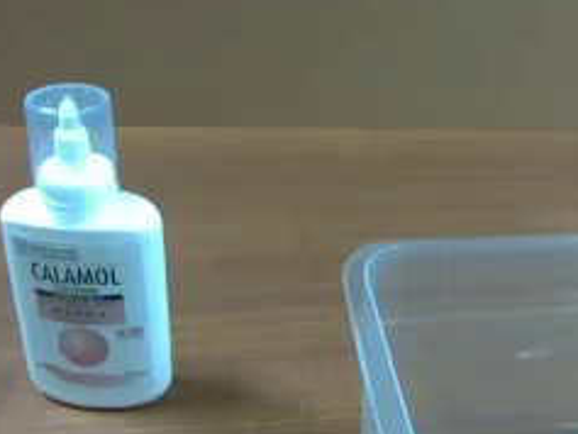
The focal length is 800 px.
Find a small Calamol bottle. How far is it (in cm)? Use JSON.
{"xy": [81, 227], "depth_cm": 29.4}
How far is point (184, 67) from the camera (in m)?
0.592
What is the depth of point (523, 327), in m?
0.324
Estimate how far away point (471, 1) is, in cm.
60.3
